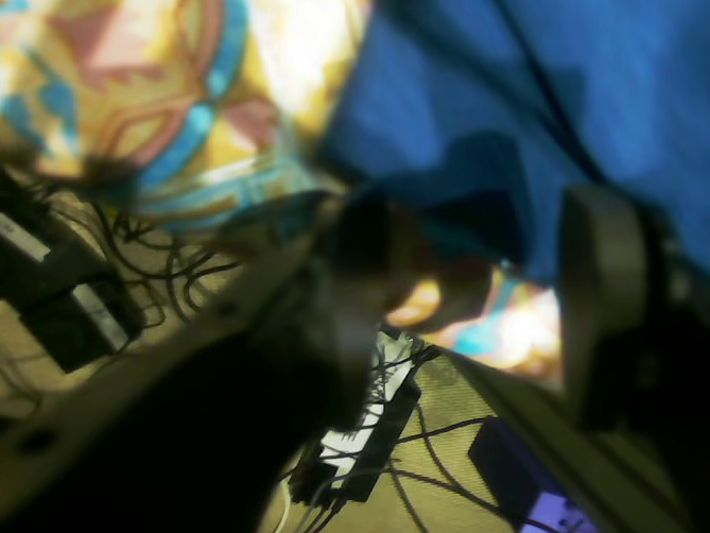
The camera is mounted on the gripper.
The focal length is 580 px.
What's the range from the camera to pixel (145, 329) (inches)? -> 34.0 in.
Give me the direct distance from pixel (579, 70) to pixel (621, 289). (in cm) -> 6.9 cm.
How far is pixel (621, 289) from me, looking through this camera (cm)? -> 7.7 cm.
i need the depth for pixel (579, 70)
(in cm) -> 12.4 cm.
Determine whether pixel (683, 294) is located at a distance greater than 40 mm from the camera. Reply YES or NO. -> YES.
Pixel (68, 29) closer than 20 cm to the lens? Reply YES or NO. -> YES.
